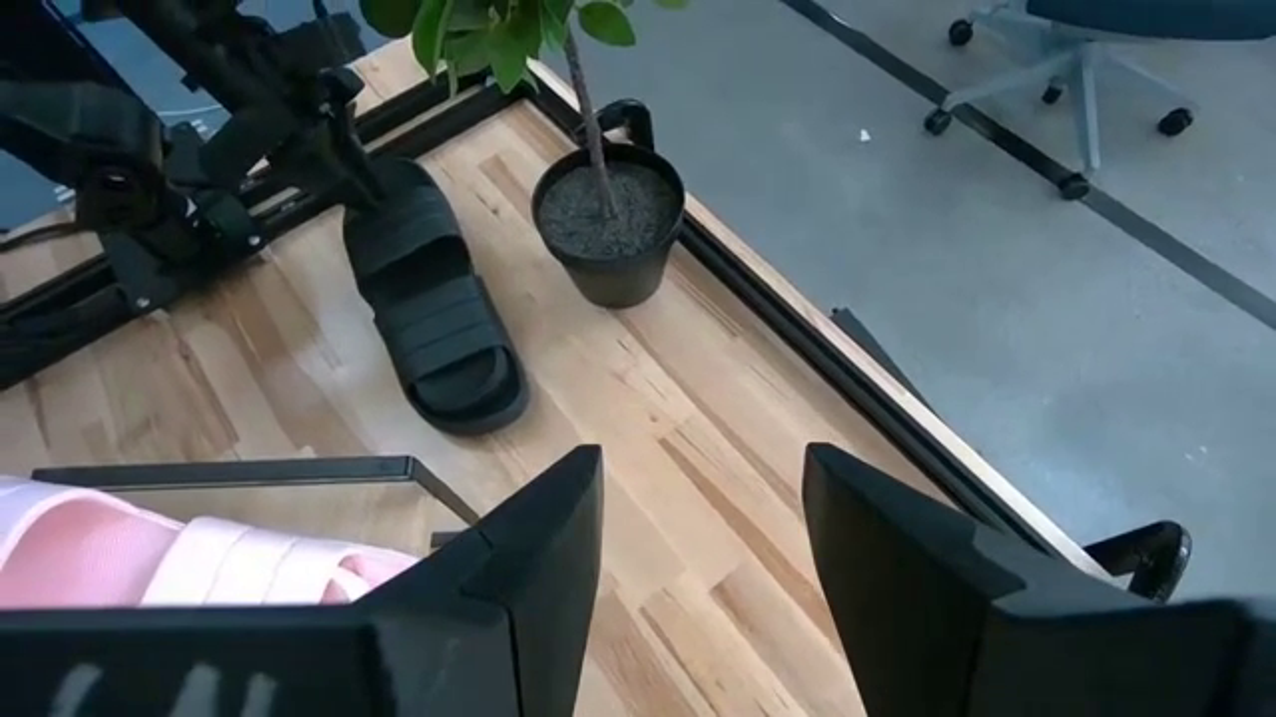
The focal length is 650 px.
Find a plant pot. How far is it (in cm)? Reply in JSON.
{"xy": [619, 275], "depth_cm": 51.4}
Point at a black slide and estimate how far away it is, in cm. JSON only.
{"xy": [441, 327], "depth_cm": 51.3}
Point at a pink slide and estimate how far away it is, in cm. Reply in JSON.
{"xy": [94, 554], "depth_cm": 28.5}
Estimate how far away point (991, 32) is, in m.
2.06
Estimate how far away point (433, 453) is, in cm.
52.5
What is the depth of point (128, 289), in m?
0.58
